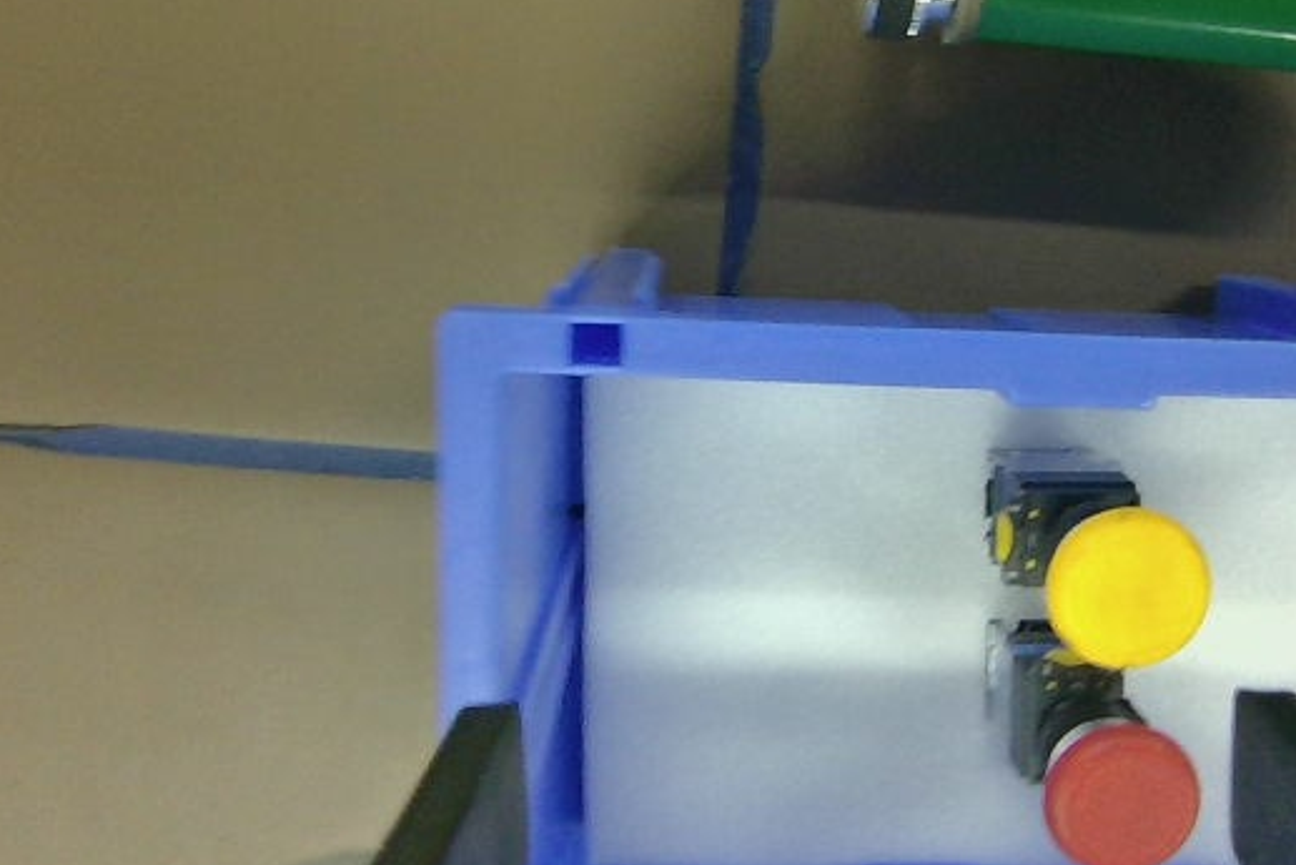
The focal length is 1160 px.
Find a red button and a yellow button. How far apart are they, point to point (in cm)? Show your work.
Red button: at (1121, 796), depth: about 27.4 cm
Yellow button: at (1126, 585), depth: about 26.8 cm
Offset in the image plane: about 5.2 cm
Depth offset = 27.4 - 26.8 = 0.6 cm
Straight-line distance = sqrt(offset in the image plane^2 + depth offset^2) = sqrt(5.2^2 + 0.6^2) = 5.2 cm
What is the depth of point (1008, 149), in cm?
35.9
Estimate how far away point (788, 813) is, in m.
0.350
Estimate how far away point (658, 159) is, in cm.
35.1
